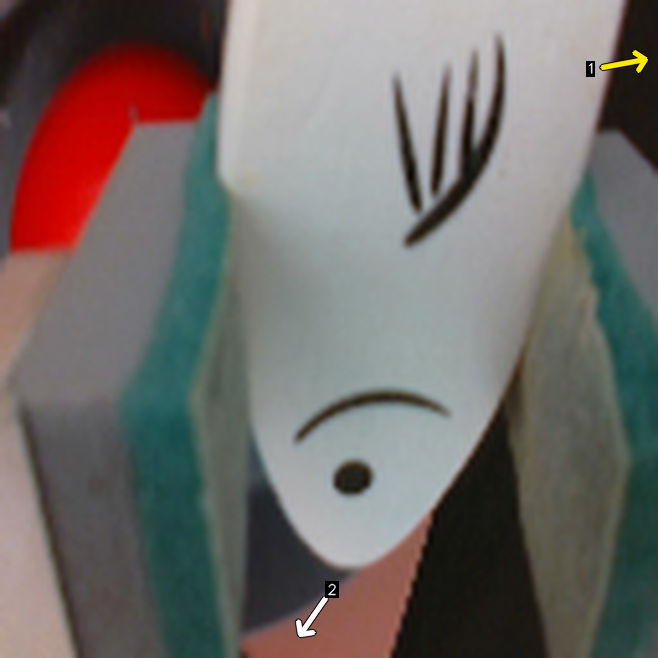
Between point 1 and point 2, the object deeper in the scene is point 2.
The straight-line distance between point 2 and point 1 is 22.0 cm.
